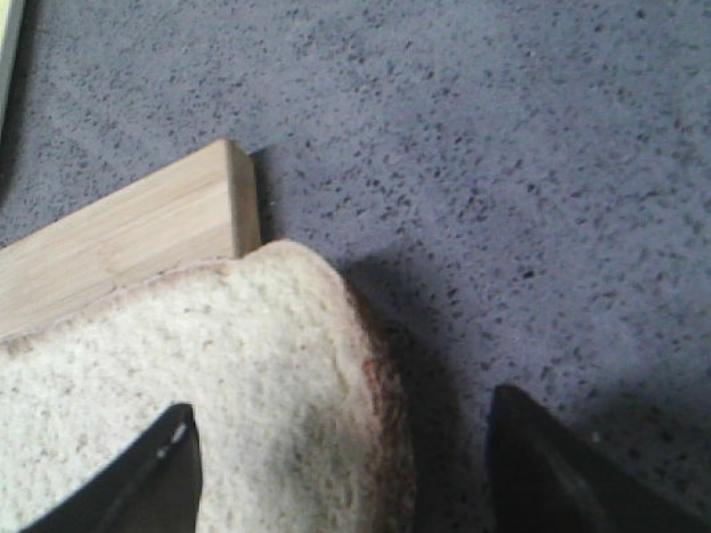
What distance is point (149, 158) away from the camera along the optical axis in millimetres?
272

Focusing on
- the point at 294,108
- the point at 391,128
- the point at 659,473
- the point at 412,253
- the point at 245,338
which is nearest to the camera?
the point at 659,473

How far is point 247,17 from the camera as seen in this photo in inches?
11.29

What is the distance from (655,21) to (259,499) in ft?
0.549

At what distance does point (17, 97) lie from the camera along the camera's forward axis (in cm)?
35.0

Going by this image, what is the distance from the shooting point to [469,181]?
0.194 meters

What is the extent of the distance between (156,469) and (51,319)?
160 millimetres

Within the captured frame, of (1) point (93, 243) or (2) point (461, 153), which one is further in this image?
(1) point (93, 243)

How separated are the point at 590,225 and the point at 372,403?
76 mm

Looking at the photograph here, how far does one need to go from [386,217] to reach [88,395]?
0.099 meters

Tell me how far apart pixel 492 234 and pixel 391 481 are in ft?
0.258

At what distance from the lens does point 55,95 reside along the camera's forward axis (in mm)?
334

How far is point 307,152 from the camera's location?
9.08 inches

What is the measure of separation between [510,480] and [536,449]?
0.014 metres

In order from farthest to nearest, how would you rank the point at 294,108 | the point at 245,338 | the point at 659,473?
the point at 294,108 → the point at 245,338 → the point at 659,473

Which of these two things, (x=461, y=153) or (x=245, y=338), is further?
(x=461, y=153)

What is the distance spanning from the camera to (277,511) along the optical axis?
137mm

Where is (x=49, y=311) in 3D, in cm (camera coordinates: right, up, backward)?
(-10.8, -1.6, -23.0)

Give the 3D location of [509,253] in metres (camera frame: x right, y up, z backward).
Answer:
(0.041, 0.004, -0.177)

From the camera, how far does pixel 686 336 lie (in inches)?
5.86

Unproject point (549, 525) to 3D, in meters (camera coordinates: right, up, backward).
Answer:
(0.025, -0.034, -0.087)

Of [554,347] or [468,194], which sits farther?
[468,194]

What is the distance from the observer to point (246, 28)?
0.930 ft
